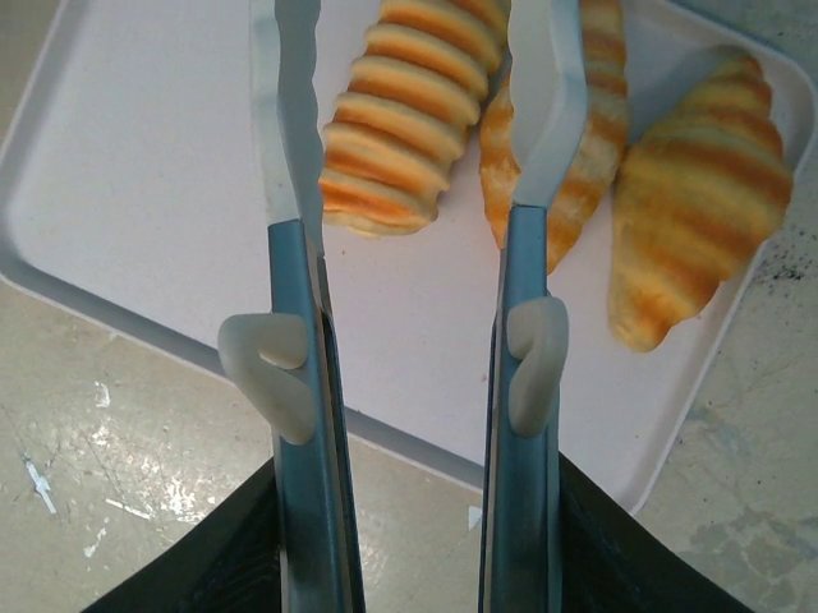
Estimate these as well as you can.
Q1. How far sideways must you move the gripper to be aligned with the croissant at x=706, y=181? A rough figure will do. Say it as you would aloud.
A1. Right thirteen centimetres.

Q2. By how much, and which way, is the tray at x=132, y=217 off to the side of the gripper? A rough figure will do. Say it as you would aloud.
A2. Left fifteen centimetres.

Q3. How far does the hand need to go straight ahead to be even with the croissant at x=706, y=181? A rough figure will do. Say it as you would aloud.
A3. Fifteen centimetres.

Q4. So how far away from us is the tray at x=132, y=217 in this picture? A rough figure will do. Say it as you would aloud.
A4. Twenty-seven centimetres.

